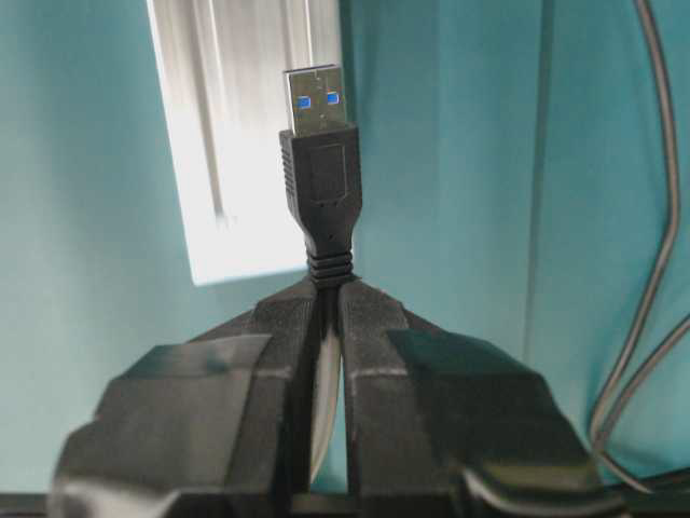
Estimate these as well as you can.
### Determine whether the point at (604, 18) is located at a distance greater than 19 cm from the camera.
yep

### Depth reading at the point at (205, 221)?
24.8 cm

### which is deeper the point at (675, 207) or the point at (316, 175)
the point at (675, 207)

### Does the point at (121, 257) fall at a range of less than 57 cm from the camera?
yep

